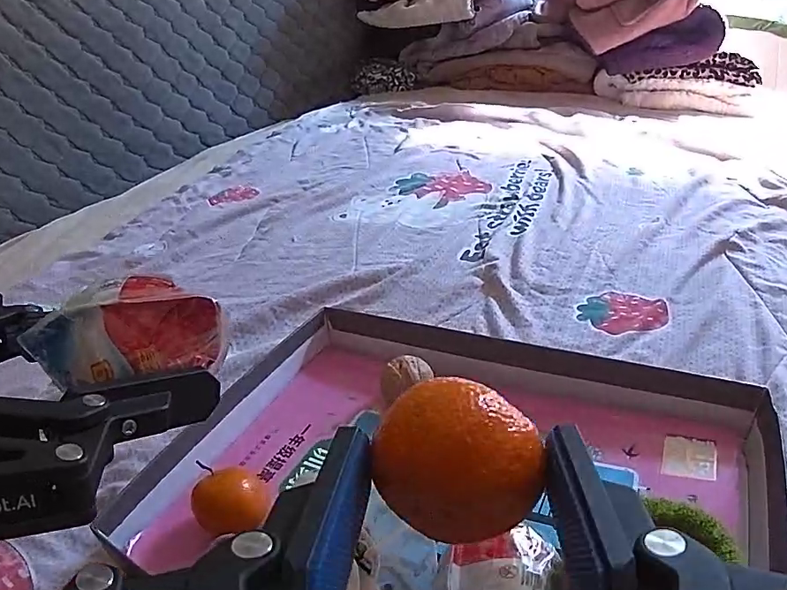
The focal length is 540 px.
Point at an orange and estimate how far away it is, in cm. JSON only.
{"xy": [457, 457], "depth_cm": 10.5}
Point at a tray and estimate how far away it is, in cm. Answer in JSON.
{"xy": [693, 438], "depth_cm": 29.0}
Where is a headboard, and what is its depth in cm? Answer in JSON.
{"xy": [79, 39], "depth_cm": 63.0}
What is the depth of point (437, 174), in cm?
65.6
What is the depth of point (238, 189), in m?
0.661
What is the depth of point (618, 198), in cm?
58.6
